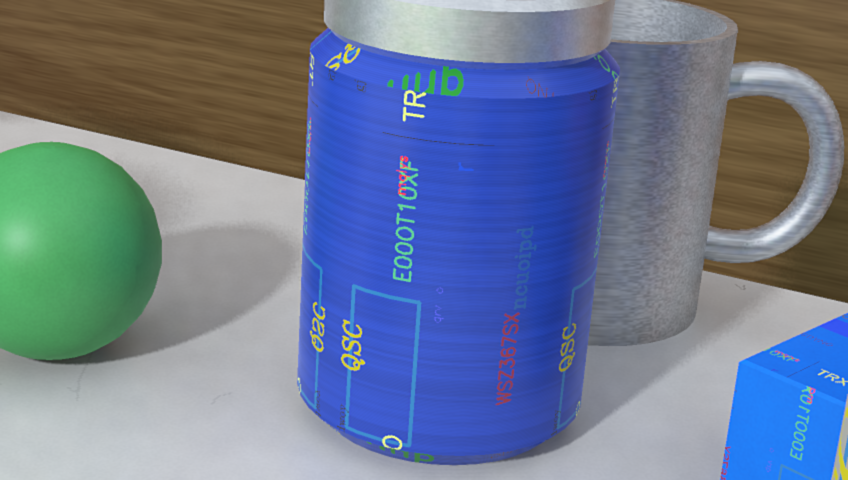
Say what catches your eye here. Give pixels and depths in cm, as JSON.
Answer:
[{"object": "ball", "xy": [71, 250], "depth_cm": 35.5}]

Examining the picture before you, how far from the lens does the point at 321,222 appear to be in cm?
33.7

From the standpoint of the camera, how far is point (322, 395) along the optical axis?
0.349 metres

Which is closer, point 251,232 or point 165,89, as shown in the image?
point 251,232

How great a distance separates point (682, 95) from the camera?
0.393 m

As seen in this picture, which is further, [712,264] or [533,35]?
[712,264]

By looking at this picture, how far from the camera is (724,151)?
802 millimetres

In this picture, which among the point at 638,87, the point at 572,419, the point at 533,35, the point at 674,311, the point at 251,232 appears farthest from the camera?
the point at 251,232

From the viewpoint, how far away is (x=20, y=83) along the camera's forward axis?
1.009 meters

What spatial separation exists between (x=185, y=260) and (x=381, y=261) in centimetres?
14.4

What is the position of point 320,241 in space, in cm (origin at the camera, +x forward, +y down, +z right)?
(33.9, 0.0, -2.4)

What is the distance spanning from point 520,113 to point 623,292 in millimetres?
114

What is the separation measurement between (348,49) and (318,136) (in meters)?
0.022

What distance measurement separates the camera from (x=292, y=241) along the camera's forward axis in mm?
476

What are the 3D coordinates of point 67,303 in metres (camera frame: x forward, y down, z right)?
(0.357, 0.016, -0.088)

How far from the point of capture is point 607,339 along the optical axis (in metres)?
0.415

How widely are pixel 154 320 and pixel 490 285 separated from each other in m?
0.127

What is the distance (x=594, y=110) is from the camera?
32.4 centimetres
